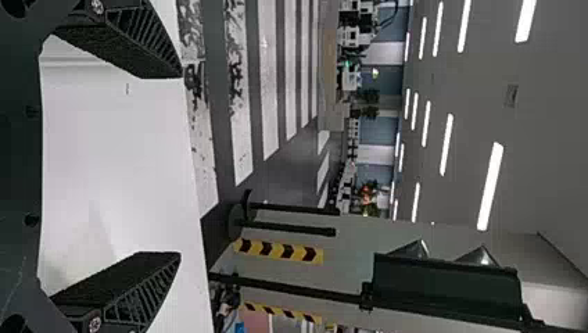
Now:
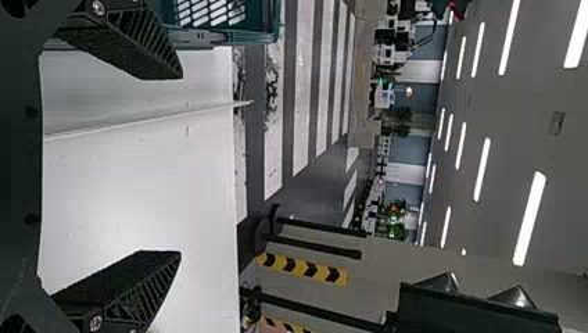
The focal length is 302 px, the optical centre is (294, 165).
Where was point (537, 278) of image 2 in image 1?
[499, 239]
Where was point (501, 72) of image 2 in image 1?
[460, 51]
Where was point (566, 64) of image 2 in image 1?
[517, 39]
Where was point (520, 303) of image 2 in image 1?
[484, 261]
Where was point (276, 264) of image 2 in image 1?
[253, 249]
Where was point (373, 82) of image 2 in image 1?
[340, 65]
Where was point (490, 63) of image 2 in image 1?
[449, 42]
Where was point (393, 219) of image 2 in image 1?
[366, 200]
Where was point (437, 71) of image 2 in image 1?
[401, 53]
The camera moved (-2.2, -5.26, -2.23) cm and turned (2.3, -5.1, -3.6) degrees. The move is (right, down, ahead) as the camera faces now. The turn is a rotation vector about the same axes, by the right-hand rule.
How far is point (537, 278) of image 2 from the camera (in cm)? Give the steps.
Match in image 1: (499, 239)
Lens distortion: small
With the camera's turn undone = (499, 239) rotated by (-2.3, 5.1, 3.6) degrees = (538, 272)
Parallax in y = 272 - 278 = -6 px, too small to triangulate
Depth by eye: about 246.9 cm
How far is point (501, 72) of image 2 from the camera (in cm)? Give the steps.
Match in image 1: (460, 51)
Lens distortion: small
With the camera's turn undone = (460, 51) rotated by (-2.3, 5.1, 3.6) degrees = (501, 71)
Parallax in y = 71 - 72 = -1 px, too small to triangulate
Depth by eye: about 533.3 cm
